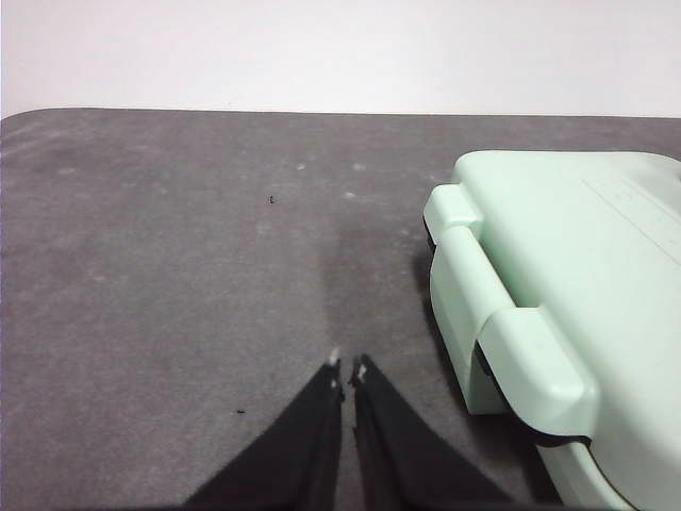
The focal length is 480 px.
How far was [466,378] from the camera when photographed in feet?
0.773

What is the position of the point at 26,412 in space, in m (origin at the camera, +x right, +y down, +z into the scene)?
(-0.164, 0.080, 0.246)

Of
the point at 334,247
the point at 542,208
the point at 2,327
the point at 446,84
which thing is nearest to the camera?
the point at 542,208

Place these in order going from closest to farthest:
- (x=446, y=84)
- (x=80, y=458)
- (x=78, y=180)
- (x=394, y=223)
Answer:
(x=80, y=458), (x=394, y=223), (x=78, y=180), (x=446, y=84)

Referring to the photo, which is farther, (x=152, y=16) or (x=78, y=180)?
(x=152, y=16)

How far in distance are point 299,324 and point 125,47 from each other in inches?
19.76

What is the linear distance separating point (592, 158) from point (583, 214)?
9.4 cm

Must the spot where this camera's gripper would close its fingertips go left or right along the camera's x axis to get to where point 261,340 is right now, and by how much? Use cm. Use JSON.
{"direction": "left", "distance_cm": 5.5}

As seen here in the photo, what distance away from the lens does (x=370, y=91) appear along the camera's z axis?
2.220 ft

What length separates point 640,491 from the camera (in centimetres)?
15.2

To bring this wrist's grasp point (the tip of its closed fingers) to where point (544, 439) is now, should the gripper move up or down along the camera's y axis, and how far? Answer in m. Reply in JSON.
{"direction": "down", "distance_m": 0.038}

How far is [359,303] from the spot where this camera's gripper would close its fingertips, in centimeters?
20.8

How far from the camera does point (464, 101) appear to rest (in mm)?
699

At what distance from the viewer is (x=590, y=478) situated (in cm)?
16.8

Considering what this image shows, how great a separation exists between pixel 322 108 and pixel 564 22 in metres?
0.343

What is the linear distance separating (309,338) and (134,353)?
0.335 feet

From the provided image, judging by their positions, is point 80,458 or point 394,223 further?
point 394,223

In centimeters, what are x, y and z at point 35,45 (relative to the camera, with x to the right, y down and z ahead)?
(-39.1, -26.4, 60.4)

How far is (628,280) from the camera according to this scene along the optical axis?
21.0 centimetres

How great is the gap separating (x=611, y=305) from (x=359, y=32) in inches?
21.50

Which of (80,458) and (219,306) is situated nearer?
(80,458)

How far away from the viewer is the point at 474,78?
2.234 feet

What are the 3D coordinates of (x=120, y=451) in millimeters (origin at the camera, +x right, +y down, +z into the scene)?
(-108, 93, 231)

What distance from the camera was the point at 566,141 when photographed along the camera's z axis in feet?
2.057

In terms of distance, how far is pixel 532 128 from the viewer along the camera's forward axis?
2.178ft

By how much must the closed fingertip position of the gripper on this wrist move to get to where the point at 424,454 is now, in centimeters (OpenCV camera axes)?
(1.1, 0.2, -4.7)

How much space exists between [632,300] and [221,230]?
0.999 feet
